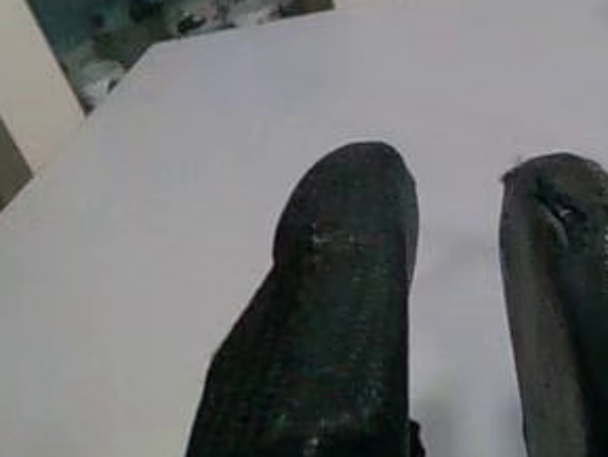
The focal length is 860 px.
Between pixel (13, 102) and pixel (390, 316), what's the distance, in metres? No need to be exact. approx. 0.80 metres
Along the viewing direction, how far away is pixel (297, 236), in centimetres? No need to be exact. approx. 8 centimetres
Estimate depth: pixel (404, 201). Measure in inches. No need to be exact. approx. 4 inches
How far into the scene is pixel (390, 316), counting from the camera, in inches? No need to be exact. approx. 3 inches
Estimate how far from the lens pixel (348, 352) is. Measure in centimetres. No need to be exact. approx. 7 centimetres
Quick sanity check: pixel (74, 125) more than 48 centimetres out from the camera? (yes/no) yes
